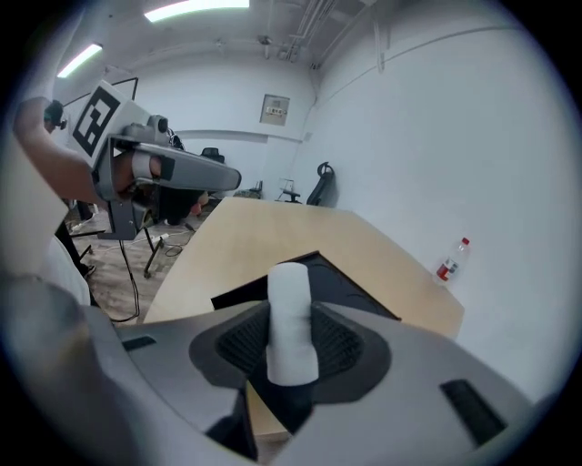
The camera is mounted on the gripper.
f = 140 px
quick q: the table at (258, 228) farther from cam than the black box at (356, 288)? Return a boolean. Answer: True
Please identify which of the spot at (299, 114) and the spot at (268, 218) is nearest the camera. Answer: The spot at (268, 218).
Camera-to-spot at (366, 257) range? Answer: Approximately 0.522 meters.
i need the depth for the spot at (245, 144) Answer: Approximately 2.225 meters.
